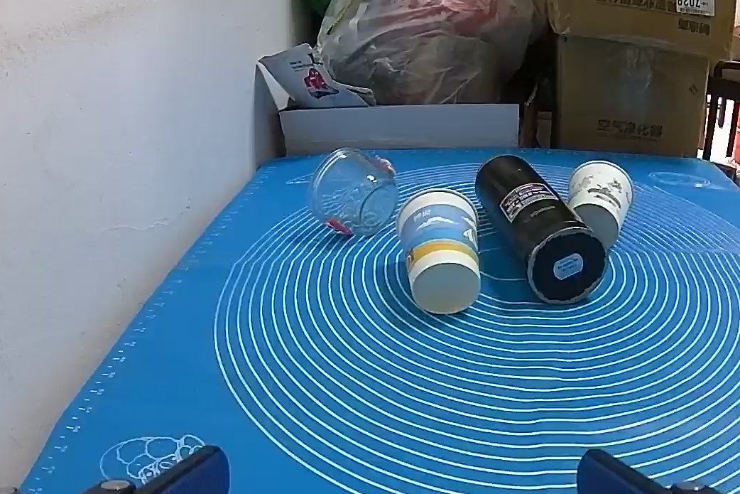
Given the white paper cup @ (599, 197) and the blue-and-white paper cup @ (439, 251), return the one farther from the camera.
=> white paper cup
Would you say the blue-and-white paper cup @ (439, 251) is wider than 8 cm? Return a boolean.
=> False
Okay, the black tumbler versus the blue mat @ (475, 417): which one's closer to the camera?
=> blue mat
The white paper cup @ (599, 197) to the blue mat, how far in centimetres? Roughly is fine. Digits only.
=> 26
